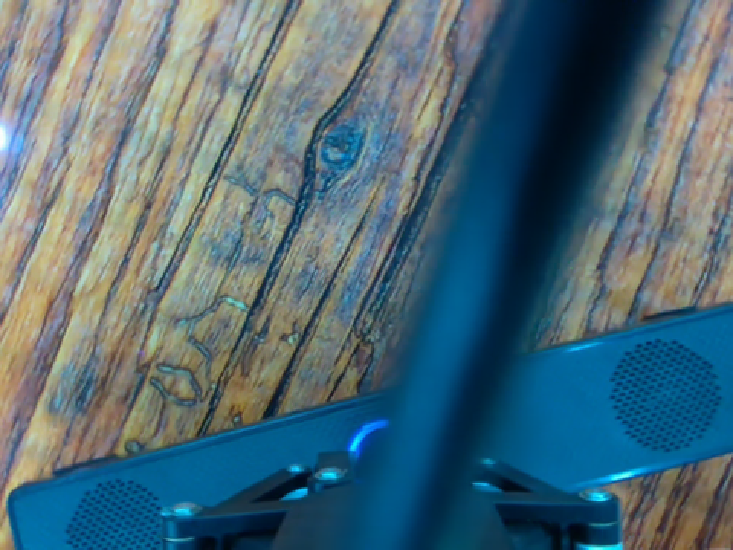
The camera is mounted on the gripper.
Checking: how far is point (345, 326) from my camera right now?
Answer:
34.1 cm
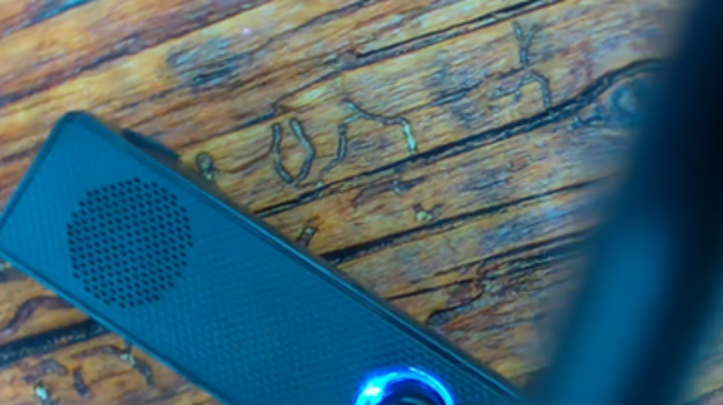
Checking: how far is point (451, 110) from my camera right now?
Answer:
33.3 cm
